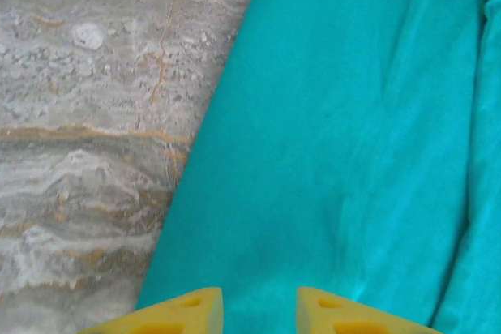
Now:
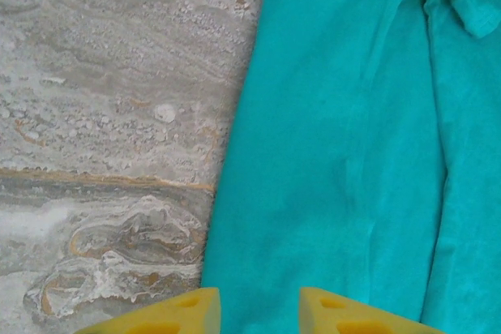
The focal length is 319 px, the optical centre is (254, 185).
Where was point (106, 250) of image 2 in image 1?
[27, 227]
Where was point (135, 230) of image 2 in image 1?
[65, 197]
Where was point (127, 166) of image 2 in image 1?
[42, 113]
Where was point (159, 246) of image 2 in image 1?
[100, 215]
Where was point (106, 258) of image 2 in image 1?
[29, 236]
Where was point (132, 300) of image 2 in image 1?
[71, 286]
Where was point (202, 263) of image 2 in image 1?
[159, 233]
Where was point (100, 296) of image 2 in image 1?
[27, 284]
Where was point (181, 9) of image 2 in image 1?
out of view
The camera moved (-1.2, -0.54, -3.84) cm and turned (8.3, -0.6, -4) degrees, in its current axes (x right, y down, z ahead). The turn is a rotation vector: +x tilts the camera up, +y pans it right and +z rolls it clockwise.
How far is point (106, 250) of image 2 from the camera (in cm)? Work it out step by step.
Same point in image 1: (27, 227)
Lens distortion: small
With the camera's turn undone = (27, 227) rotated by (-8.3, 0.6, 4) degrees = (22, 258)
Parallax in x = 22 - 106 = -84 px
Pixels from centre = 22 - 254 = -232 px
Depth = (focal length * move right - pixels from centre * move ahead) / parallax = (319 * (-1.2) - (-232) * (-3.84)) / (-84) = (-382.8 - 890.88) / (-84) = -1273.68 / (-84) = 15.2 cm
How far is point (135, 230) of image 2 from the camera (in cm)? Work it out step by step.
Same point in image 1: (65, 197)
Lens distortion: small
With the camera's turn undone = (65, 197) rotated by (-8.3, 0.6, 4) degrees = (65, 230)
Parallax in x = 65 - 135 = -70 px
Pixels from centre = 65 - 254 = -189 px
Depth = (focal length * move right - pixels from centre * move ahead) / parallax = (319 * (-1.2) - (-189) * (-3.84)) / (-70) = (-382.8 - 725.76) / (-70) = -1108.56 / (-70) = 15.8 cm
